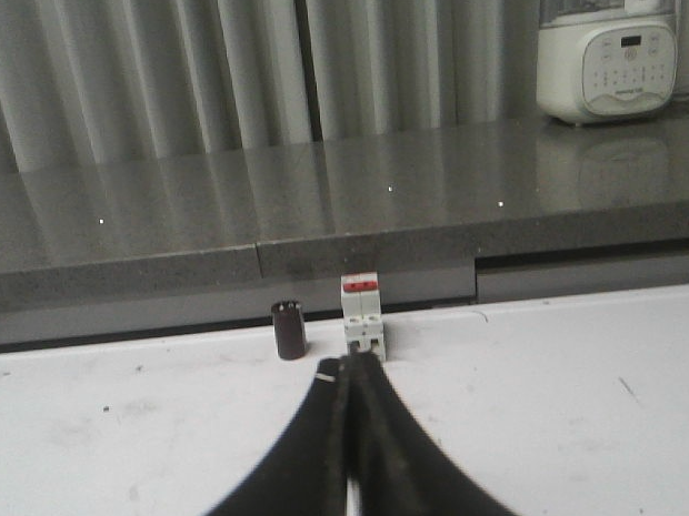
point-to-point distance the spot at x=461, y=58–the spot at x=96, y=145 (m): 0.808
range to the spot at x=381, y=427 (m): 0.083
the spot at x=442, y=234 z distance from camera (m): 0.565
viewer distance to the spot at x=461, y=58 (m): 1.170
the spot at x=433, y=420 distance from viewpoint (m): 0.428
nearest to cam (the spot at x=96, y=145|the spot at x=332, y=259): spot at x=332, y=259
